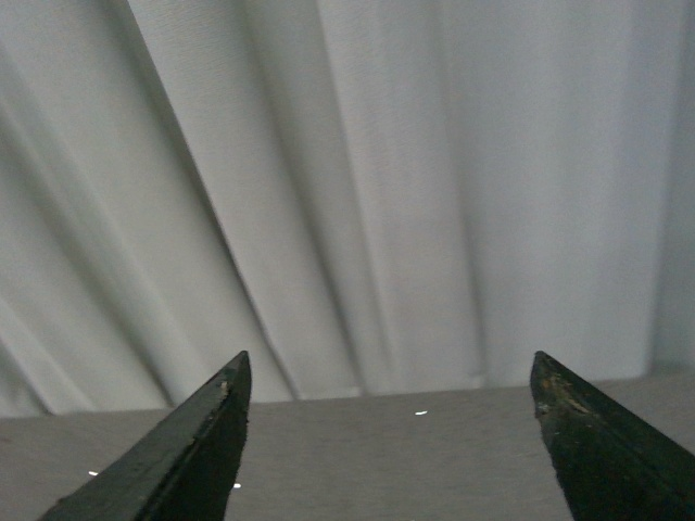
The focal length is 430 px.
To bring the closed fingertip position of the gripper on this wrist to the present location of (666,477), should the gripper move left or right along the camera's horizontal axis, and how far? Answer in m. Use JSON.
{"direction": "right", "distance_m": 0.040}

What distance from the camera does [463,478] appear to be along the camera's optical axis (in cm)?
41.0

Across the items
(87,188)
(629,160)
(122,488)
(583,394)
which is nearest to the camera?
(122,488)

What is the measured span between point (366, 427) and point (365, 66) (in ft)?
1.211

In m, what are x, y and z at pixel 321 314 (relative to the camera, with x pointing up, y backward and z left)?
(-0.050, -0.448, 0.027)

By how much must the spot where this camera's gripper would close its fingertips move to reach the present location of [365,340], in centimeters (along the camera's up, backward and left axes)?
(-6.0, -38.2, -1.1)

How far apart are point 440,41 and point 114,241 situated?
345mm

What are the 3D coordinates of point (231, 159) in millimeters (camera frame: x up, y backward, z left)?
(85, -341, 92)

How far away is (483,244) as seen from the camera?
0.415 m

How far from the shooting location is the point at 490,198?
0.387 m

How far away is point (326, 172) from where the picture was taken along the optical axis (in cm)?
37.7

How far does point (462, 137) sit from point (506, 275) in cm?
14.7

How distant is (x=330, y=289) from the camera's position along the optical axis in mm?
456

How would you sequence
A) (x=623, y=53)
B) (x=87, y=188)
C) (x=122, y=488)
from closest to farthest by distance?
(x=122, y=488) < (x=623, y=53) < (x=87, y=188)

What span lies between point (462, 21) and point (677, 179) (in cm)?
24.7

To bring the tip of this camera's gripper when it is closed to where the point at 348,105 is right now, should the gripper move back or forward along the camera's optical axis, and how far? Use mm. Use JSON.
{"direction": "forward", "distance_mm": 206}

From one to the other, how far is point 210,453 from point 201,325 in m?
0.410

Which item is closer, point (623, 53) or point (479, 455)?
point (623, 53)

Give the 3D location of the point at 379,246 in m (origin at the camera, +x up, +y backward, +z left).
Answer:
(0.016, -0.376, -0.027)

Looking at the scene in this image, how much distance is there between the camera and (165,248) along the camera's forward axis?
406 millimetres

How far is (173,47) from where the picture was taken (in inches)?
11.54

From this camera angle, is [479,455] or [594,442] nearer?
[594,442]

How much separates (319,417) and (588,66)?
431 millimetres

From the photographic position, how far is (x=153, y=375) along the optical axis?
1.867 feet

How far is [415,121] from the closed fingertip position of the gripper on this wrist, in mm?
259

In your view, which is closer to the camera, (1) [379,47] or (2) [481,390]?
(1) [379,47]

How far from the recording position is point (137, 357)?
1.805 feet
